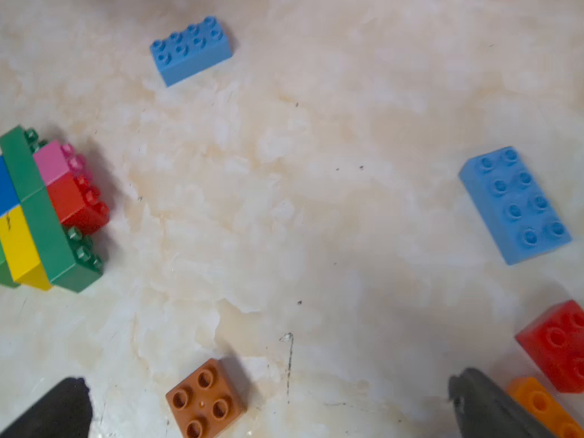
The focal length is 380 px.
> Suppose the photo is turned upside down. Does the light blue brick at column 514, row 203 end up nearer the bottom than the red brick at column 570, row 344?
yes
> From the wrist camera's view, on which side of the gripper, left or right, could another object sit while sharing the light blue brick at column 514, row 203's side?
right
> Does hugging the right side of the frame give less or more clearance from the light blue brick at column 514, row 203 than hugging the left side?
less
